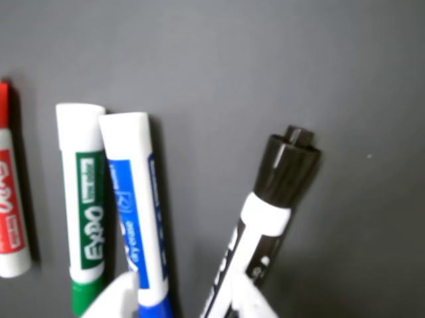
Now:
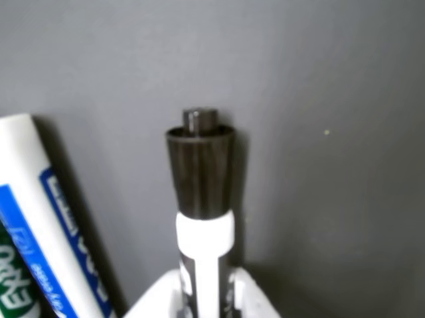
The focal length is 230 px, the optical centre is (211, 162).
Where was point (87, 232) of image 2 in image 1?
[163, 207]
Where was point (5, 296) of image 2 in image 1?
[88, 247]
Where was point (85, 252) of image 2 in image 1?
[160, 221]
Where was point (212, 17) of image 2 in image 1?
[295, 66]
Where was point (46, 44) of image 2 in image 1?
[170, 67]
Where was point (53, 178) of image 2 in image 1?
[153, 161]
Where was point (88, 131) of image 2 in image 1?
[185, 131]
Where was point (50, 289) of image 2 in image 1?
[133, 243]
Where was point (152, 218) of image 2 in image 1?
[216, 204]
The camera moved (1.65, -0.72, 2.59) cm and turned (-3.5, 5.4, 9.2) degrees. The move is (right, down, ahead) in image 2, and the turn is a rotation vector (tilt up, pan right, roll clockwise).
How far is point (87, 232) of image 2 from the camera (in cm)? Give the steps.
In image 1: (163, 207)
Lens distortion: small
With the camera's turn undone = (163, 207) rotated by (3.5, -5.4, -9.2) degrees = (147, 202)
Shift in x = 147 - 87 = 60 px
Pixels from centre = 147 - 211 = -64 px
Depth = (focal length * move right - pixels from centre * move ahead) / shift = (230 * 1.65 - (-64) * 2.59) / 60 = (379.5 - (-165.76)) / 60 = 545.26 / 60 = 9.1 cm
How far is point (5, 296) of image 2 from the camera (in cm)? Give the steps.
In image 1: (88, 247)
Lens distortion: too large to triangulate
Estimated depth ~ 9.1 cm
